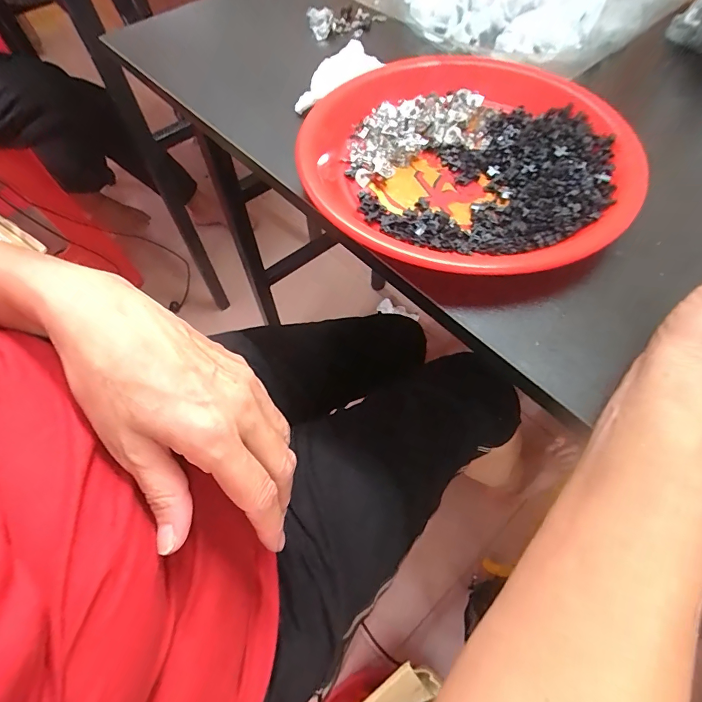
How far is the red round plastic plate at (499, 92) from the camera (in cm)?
29.7
